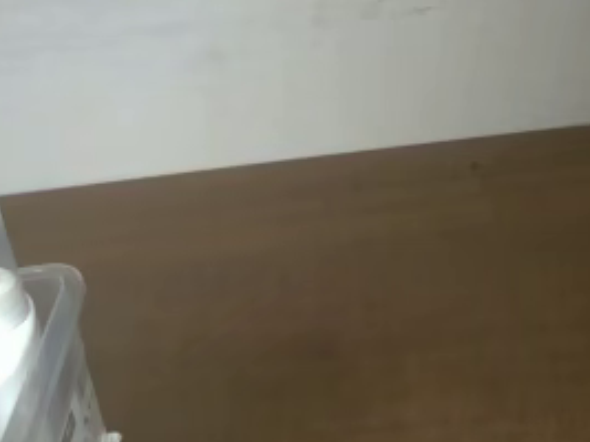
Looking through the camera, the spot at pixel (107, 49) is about 0.583 m away.
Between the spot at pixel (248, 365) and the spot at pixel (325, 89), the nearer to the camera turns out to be the spot at pixel (248, 365).
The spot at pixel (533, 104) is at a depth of 0.601 m.
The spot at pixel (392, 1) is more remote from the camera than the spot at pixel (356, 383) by 0.196 m.
